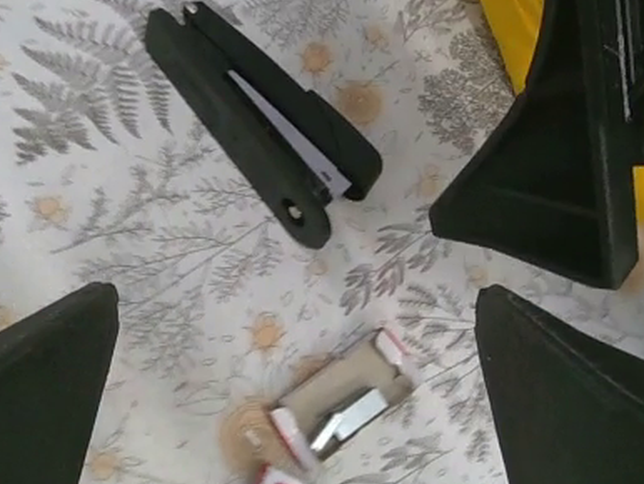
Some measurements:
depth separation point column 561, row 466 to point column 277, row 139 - 248 millimetres.
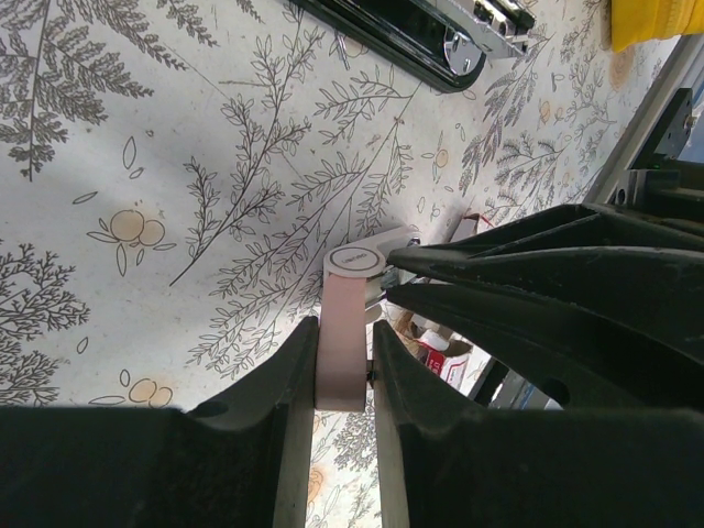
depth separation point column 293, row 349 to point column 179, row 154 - 27 millimetres.
